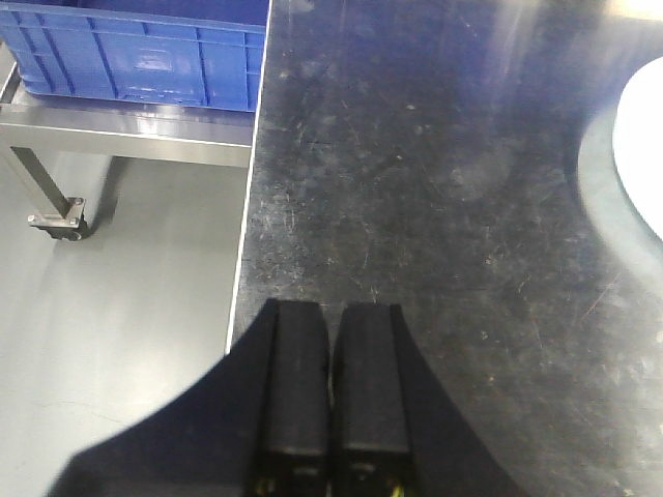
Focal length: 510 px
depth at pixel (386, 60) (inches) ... 13.7
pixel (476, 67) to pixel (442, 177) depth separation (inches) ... 2.0
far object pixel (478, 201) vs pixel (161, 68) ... pixel (161, 68)
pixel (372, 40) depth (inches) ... 14.0
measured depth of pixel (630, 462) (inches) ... 9.0
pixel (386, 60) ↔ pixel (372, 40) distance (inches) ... 0.8
